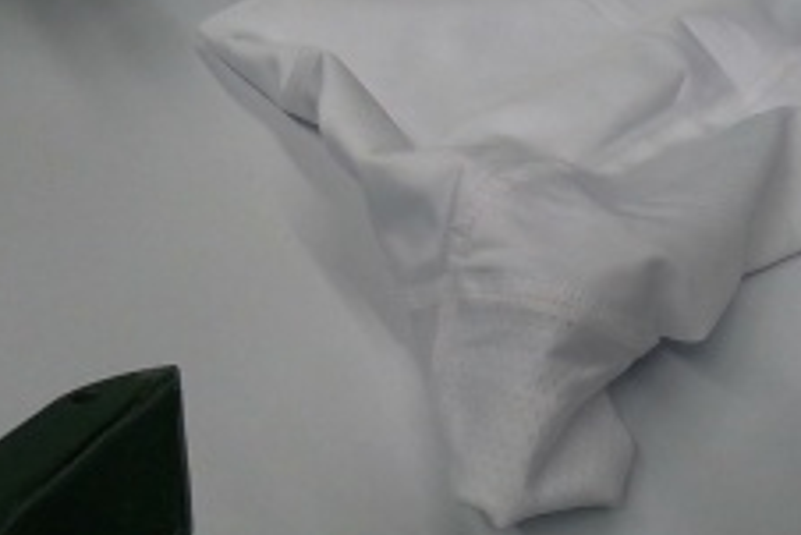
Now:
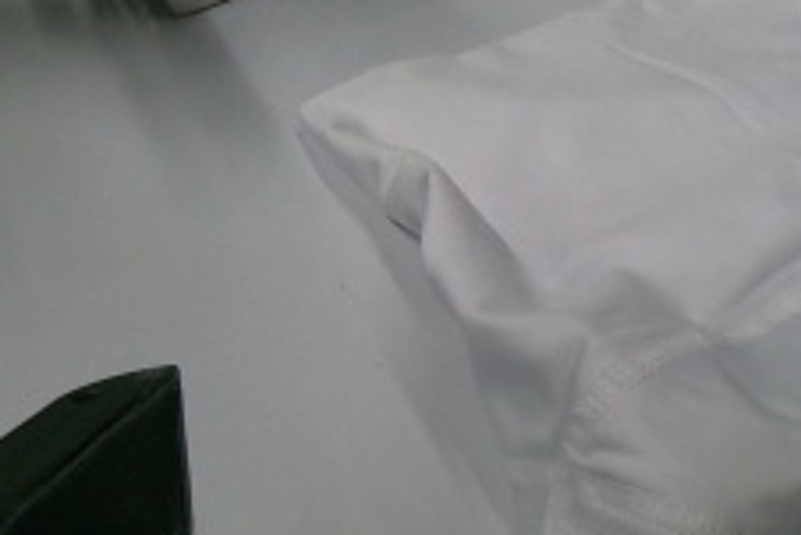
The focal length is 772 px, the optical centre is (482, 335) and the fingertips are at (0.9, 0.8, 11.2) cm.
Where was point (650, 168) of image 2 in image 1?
[525, 56]
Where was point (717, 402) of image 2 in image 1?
[575, 205]
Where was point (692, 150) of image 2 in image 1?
[562, 41]
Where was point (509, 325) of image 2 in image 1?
[397, 162]
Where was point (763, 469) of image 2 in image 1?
[614, 251]
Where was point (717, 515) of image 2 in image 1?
[576, 284]
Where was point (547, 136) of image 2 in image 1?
[432, 35]
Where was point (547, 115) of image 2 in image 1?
[432, 19]
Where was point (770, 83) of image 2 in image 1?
out of view
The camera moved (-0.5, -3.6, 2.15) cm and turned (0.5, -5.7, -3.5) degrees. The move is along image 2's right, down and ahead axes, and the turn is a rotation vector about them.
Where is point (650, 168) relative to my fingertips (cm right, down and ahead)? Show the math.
Match in image 1: (525, 56)
Lens distortion: small
With the camera's turn undone = (525, 56) rotated by (-0.5, 5.7, 3.5) degrees = (619, 66)
Shift in y = 66 − 168 = -102 px
Pixels from centre = 66 − 335 = -269 px
Depth = (focal length × move down − pixels from centre × move ahead) ÷ shift = (772 × (-3.6) − (-269) × 2.15) ÷ (-102) = (-2779.2 − (-578.35)) ÷ (-102) = -2200.85 ÷ (-102) = 21.6 cm
Right of the camera = (x − centre x) × depth ÷ focal length = (650 − 482) × 21.6 ÷ 772 = 4.7 cm
Down from the camera = (y − centre y) × depth ÷ focal length = (168 − 335) × 21.6 ÷ 772 = -4.7 cm
Offset = (right, down, depth) − fingertips = (4.7, -4.7, 21.6) − (0.9, 0.8, 11.2) = (3.8, -5.5, 10.4) cm
Would the fingertips close on that exact spot? no
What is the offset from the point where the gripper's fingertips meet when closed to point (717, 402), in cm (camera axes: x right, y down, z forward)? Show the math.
Match in image 1: (575, 205)
Lens distortion: small
With the camera's turn undone = (575, 205) rotated by (-0.5, 5.7, 3.5) degrees = (662, 218)
Shift in y = 218 − 402 = -184 px
Pixels from centre = 218 − 335 = -117 px
Depth = (focal length × move down − pixels from centre × move ahead) ÷ shift = (772 × (-3.6) − (-117) × 2.15) ÷ (-184) = (-2779.2 − (-251.55)) ÷ (-184) = -2527.65 ÷ (-184) = 13.7 cm
Right of the camera = (x − centre x) × depth ÷ focal length = (717 − 482) × 13.7 ÷ 772 = 4.2 cm
Down from the camera = (y − centre y) × depth ÷ focal length = (402 − 335) × 13.7 ÷ 772 = 1.2 cm
Offset = (right, down, depth) − fingertips = (4.2, 1.2, 13.7) − (0.9, 0.8, 11.2) = (3.3, 0.4, 2.5) cm
Would the fingertips close on that exact spot? no
